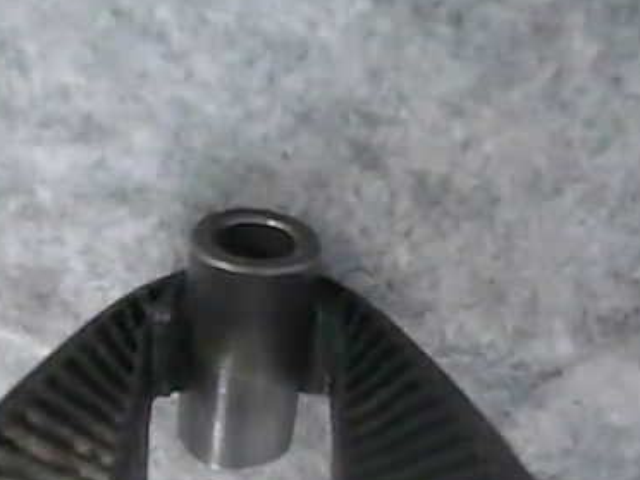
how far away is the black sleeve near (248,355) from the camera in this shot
0.107 m
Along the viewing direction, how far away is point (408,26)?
0.101 m
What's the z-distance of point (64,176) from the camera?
0.110 m
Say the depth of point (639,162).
0.111 m
